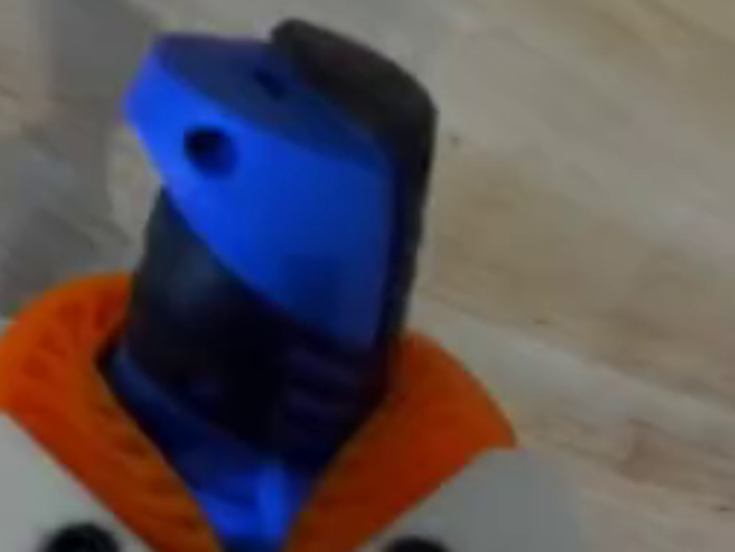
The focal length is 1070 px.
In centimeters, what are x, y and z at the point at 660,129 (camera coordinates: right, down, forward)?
(9.0, -4.5, 35.0)

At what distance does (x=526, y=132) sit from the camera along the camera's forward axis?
0.33m

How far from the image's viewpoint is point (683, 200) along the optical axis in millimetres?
364

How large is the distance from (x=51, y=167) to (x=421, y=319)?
127 millimetres

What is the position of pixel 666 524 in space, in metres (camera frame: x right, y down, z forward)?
(0.111, 0.094, 0.421)

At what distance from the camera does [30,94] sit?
10.47 inches

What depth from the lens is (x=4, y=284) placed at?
0.28 m

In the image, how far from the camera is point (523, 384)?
0.37 meters

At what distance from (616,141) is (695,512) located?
0.16 m

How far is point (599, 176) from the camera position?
347mm

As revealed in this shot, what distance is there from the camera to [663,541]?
42.4cm

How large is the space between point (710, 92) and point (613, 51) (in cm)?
4.0

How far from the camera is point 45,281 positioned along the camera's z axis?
0.28 metres

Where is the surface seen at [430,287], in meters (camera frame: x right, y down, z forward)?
(0.019, 0.004, 0.338)

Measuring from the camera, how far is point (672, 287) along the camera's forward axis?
37.6cm
